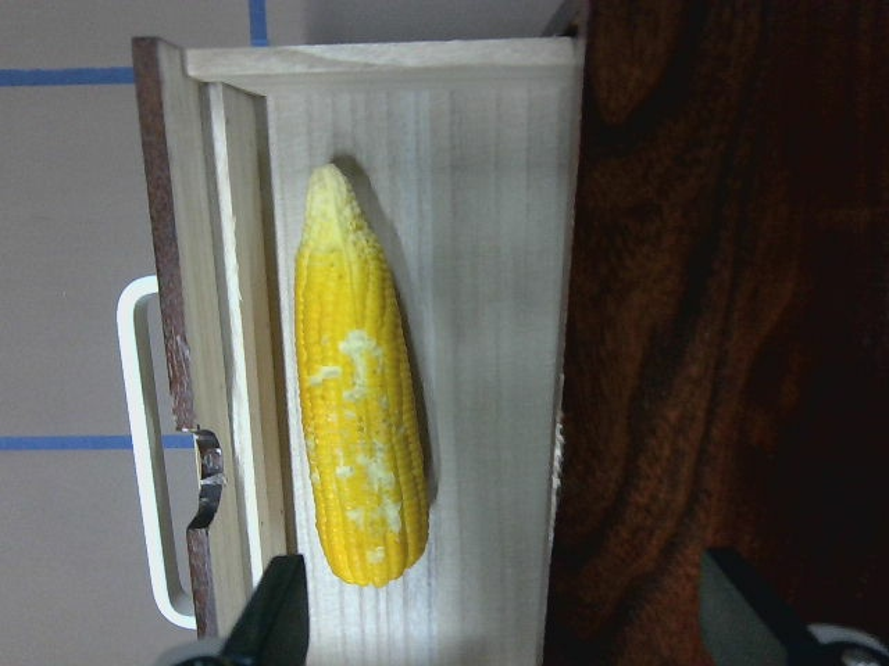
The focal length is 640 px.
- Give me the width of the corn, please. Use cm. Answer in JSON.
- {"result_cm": 4.8}
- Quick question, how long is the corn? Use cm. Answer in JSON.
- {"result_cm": 17.1}
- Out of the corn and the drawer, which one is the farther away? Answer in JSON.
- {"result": "drawer"}
